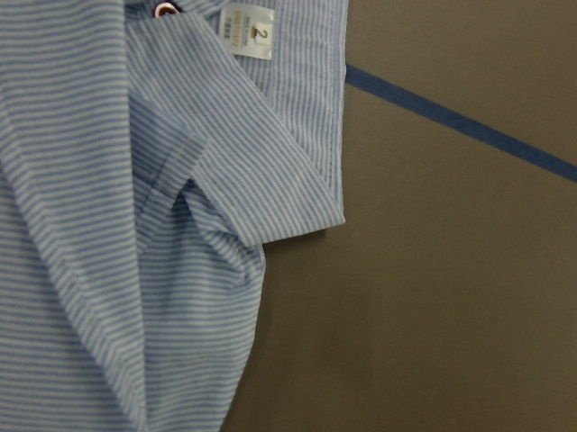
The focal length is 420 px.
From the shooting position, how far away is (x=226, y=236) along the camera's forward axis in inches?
6.47

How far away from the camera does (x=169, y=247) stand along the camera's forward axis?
0.158m

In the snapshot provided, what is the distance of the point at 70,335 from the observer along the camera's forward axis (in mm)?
138

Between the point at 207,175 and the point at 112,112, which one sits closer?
the point at 112,112

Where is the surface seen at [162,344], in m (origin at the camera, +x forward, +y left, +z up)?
(0.154, 0.047, -0.048)

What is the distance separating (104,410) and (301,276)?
3.47 inches

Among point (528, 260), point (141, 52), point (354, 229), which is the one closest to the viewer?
point (141, 52)

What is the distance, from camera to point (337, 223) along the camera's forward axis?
0.179 m

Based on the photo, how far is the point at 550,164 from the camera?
0.778ft

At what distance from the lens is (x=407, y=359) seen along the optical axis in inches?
7.53

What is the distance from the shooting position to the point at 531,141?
9.24 inches

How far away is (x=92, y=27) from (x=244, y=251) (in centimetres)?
9.6

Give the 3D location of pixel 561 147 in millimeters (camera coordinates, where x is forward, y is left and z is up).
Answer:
(241, -158, 39)

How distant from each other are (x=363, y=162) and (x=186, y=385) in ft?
0.404

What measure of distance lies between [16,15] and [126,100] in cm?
4.3

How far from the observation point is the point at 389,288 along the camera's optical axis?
19.3 centimetres

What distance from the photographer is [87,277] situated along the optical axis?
0.139 m

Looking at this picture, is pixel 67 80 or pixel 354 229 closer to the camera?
pixel 67 80

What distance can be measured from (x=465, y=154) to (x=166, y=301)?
0.165m

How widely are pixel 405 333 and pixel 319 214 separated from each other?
7.0cm

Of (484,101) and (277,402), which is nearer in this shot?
(277,402)

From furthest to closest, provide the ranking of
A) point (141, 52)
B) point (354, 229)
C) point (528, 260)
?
point (528, 260)
point (354, 229)
point (141, 52)

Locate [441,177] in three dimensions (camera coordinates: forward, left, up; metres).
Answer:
(0.211, -0.077, 0.019)
